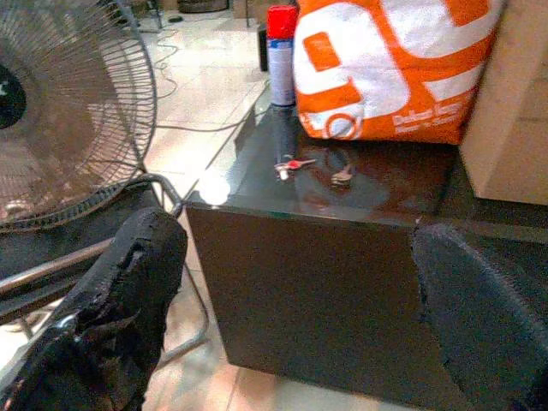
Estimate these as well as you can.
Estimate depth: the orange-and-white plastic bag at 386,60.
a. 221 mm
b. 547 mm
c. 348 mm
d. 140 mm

b

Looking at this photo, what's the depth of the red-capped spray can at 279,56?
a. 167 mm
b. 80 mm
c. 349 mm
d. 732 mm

d

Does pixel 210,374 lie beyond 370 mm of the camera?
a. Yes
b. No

a

